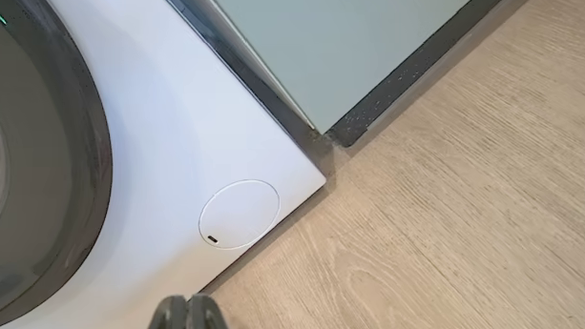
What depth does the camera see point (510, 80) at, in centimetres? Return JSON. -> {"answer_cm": 64.0}
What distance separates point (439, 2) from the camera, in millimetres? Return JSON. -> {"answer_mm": 606}
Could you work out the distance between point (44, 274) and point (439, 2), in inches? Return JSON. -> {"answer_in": 21.5}
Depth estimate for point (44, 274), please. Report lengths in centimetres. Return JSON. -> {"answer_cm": 48.5}
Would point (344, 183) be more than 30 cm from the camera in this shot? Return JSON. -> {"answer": true}
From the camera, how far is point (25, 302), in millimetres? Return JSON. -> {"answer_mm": 495}
